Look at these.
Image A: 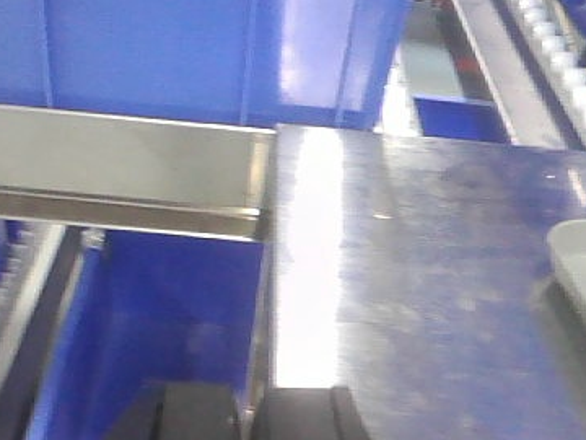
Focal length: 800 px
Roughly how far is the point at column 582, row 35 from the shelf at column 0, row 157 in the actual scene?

Around 55.4 centimeters.

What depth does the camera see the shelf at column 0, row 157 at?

Around 56.3 centimeters.

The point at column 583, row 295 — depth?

Around 35.7 centimeters.

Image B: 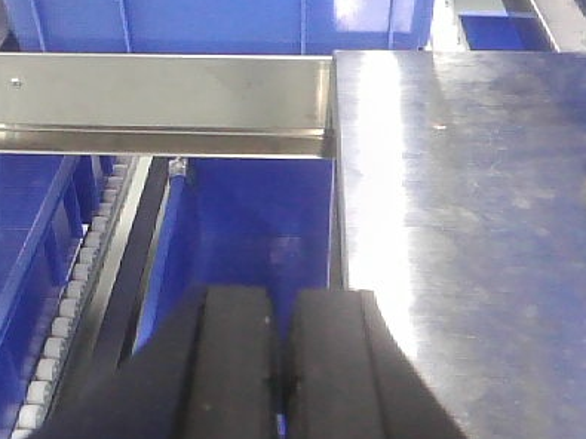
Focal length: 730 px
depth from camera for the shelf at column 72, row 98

Around 57.2 centimeters.

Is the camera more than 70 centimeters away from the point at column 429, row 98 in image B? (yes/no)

No.

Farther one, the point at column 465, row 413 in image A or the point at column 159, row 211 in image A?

The point at column 159, row 211 in image A.

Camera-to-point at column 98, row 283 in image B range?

Around 112.9 centimeters.

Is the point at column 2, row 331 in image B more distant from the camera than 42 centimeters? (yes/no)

Yes.

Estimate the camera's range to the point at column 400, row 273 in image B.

Around 32.5 centimeters.

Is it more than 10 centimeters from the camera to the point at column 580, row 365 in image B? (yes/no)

Yes.

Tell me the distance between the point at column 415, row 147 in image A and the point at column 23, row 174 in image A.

Around 27.7 centimeters.

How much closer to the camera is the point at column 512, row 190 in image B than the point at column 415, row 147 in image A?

15.0 centimeters.

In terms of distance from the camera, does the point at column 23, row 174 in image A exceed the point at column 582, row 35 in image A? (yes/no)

No.

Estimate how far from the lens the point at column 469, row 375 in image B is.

Around 27.9 centimeters.

